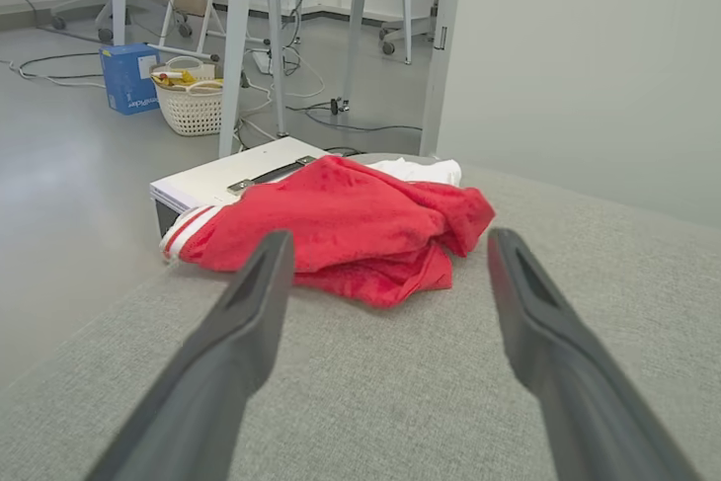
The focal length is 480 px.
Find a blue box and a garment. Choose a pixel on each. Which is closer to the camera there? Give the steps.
Blue box: pixel (128, 61), depth ≈ 150.3 cm
Garment: pixel (374, 224), depth ≈ 30.9 cm
Compare the depths: 30.9 < 150.3
Closer to the camera: garment
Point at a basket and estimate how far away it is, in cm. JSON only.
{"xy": [190, 103], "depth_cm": 138.5}
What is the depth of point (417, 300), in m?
0.323
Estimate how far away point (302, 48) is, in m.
2.528
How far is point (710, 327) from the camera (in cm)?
31.1
